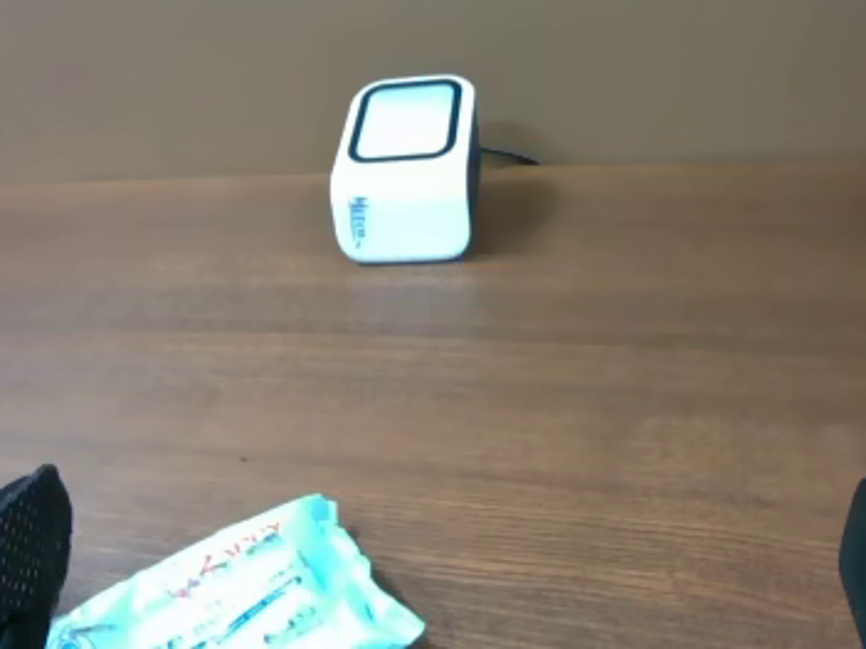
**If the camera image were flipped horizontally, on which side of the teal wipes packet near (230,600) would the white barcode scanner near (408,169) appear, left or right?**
Left

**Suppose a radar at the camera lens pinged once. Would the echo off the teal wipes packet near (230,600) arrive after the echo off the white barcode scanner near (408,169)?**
No

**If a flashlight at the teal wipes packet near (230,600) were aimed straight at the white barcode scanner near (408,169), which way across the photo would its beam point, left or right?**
Right

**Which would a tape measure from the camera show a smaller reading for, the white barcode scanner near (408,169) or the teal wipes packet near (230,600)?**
The teal wipes packet

